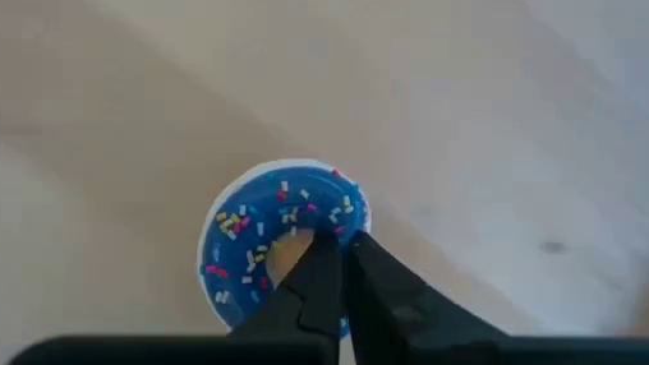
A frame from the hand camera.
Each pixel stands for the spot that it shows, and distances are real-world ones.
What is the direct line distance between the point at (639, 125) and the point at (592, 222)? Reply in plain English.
Close to 1.7 inches.

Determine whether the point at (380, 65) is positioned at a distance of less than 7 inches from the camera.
yes

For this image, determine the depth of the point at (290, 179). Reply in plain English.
Somewhere near 4.2 inches.

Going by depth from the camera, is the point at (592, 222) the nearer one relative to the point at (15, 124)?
no

